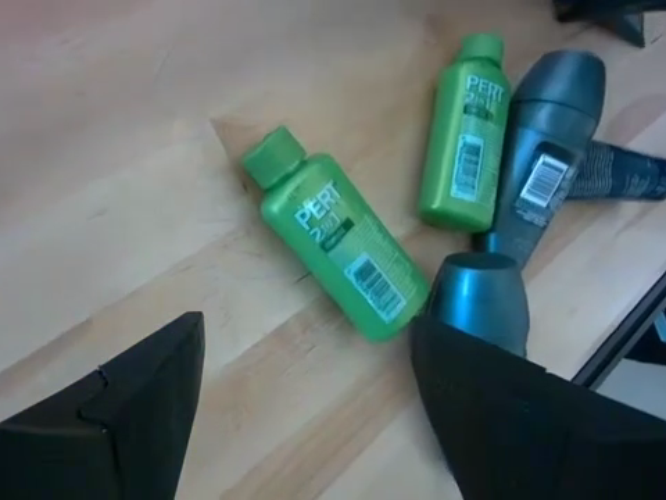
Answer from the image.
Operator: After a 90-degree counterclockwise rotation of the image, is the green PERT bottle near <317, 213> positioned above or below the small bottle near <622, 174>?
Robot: below
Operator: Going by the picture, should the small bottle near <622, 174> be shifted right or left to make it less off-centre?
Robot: left
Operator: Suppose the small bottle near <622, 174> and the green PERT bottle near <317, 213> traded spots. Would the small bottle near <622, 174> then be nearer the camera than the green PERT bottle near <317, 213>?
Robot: yes
